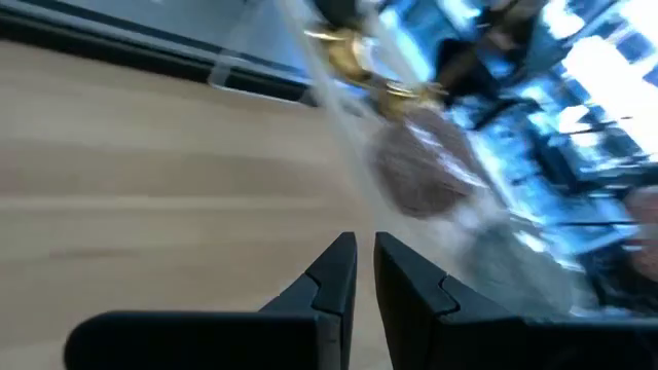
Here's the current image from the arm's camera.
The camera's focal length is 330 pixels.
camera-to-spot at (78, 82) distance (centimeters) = 28.5
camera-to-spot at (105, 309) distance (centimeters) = 21.0
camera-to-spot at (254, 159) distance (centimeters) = 35.5
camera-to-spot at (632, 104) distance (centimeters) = 251.8
